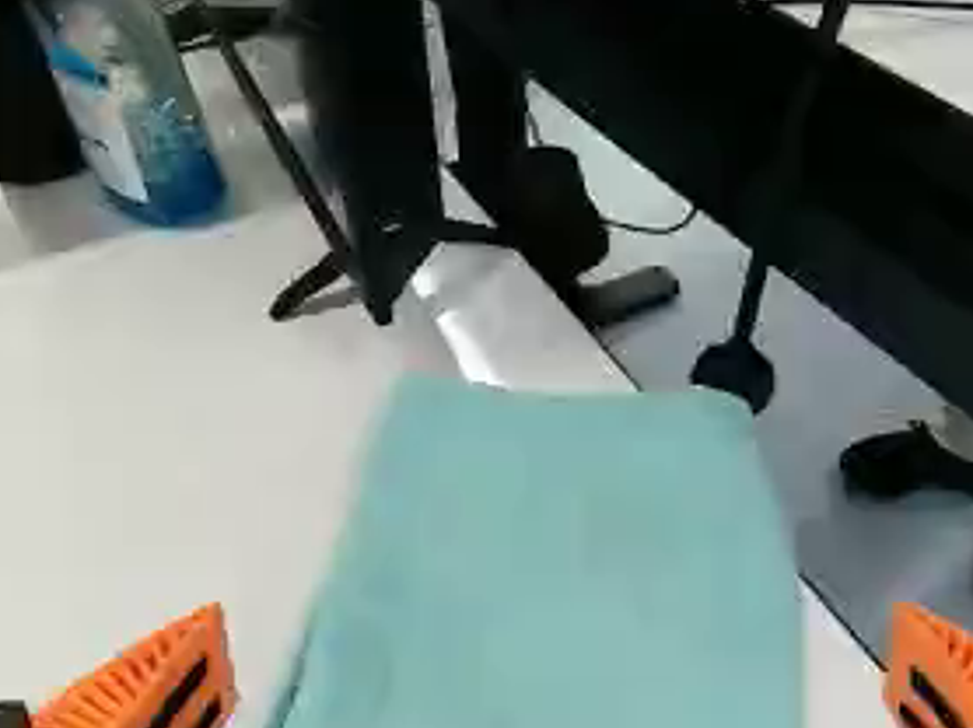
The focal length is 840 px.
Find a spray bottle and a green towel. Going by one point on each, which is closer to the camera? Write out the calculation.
Spray bottle: pixel (113, 57), depth ≈ 46.5 cm
Green towel: pixel (540, 705), depth ≈ 31.4 cm
Comparison: 31.4 < 46.5
Closer: green towel
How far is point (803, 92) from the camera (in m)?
0.360
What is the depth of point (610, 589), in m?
0.347
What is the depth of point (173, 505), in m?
0.391
